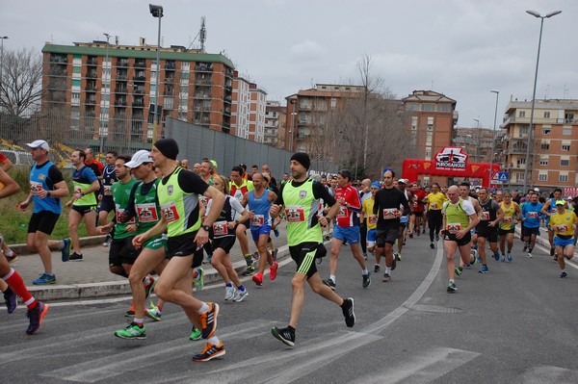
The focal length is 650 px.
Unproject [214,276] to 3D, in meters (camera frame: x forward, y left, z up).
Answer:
(11.22, 1.28, -1.46)

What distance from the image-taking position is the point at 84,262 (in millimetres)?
11594

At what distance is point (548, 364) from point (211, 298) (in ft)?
15.5

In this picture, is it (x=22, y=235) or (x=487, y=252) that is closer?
(x=22, y=235)

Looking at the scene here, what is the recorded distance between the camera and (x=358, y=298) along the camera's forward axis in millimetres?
9906

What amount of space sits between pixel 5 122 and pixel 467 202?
1739 cm

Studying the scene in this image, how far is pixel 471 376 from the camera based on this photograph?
18.6 ft

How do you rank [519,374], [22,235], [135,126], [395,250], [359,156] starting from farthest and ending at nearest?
[359,156], [135,126], [395,250], [22,235], [519,374]

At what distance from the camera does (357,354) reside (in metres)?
6.25

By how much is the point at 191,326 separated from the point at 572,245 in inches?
433

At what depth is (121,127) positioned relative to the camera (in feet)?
98.7

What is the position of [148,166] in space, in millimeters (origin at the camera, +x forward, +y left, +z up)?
(6988, 1502, 268)

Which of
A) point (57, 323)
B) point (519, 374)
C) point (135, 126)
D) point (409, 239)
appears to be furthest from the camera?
point (135, 126)

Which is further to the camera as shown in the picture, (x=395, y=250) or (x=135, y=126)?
(x=135, y=126)

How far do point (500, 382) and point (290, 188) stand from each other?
3.17 meters

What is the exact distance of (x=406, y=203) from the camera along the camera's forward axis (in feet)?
41.9

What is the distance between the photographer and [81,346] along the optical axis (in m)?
6.15

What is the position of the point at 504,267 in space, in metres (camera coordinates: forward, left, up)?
(16.45, -5.43, -1.90)

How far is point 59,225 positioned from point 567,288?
11.6 meters

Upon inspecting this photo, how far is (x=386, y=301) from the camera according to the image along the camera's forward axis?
9727 millimetres

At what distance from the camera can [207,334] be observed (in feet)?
19.5

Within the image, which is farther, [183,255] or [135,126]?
[135,126]

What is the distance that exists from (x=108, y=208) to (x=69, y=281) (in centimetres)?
127
